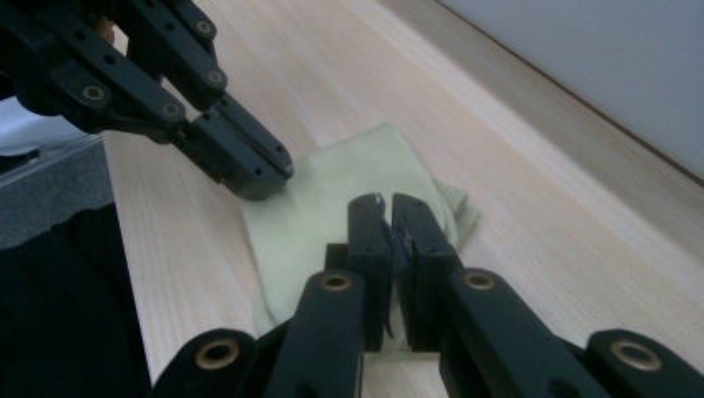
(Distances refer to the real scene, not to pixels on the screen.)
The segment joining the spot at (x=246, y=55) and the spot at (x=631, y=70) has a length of 22.2 cm.
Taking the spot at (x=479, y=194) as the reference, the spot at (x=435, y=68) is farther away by 5.0 cm.
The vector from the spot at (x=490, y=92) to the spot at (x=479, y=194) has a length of 7.1 cm.
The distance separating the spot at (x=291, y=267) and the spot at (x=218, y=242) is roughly 4.7 cm.
